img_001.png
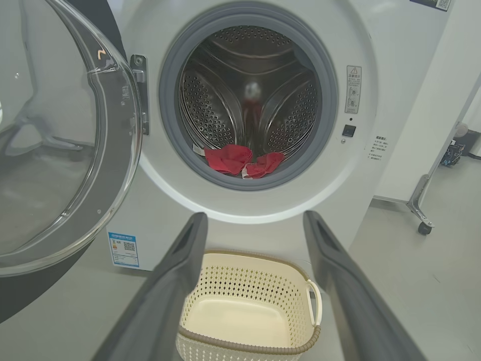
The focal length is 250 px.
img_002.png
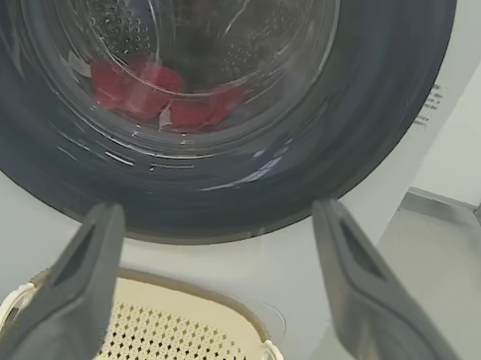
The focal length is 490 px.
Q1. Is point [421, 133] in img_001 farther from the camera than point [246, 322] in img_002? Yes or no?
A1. Yes.

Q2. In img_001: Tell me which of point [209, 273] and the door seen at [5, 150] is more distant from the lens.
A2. Point [209, 273].

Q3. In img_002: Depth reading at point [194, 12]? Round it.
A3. 0.51 meters.

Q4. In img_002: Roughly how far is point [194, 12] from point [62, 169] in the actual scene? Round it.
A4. 0.21 meters.

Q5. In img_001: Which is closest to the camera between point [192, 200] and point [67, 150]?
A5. Point [67, 150].

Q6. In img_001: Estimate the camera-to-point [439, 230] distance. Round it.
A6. 1.14 meters.

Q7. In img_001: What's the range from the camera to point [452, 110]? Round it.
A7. 0.98 meters.

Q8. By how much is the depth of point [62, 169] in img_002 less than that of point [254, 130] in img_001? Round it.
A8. 0.34 meters.

